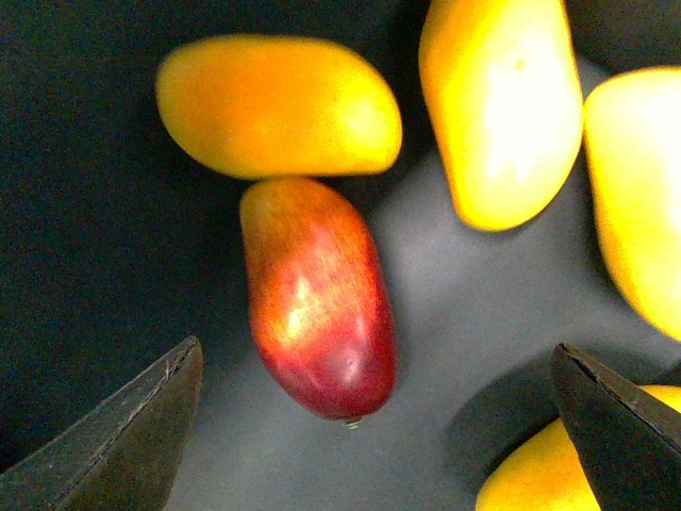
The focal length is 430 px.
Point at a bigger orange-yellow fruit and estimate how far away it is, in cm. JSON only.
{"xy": [259, 106], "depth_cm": 17.6}
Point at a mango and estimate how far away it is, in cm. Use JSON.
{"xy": [500, 80], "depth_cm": 16.2}
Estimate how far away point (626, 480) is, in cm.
7.8
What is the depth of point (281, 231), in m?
0.179
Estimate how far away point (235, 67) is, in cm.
17.7
